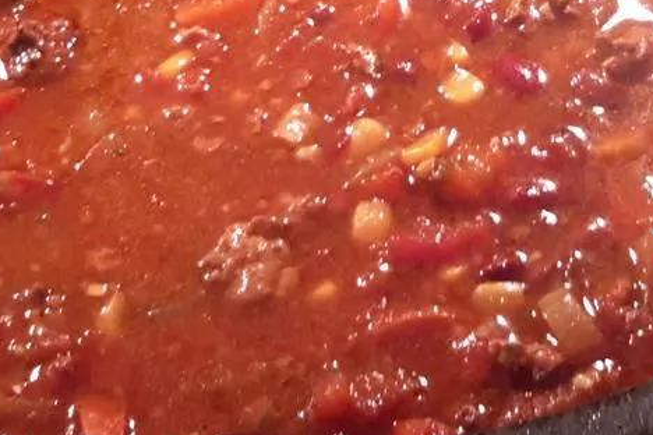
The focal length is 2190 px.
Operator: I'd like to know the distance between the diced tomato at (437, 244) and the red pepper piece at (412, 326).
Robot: 2.2 centimeters.
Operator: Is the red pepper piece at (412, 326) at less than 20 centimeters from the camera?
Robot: No.
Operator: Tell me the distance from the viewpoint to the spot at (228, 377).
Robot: 43.7 centimeters.
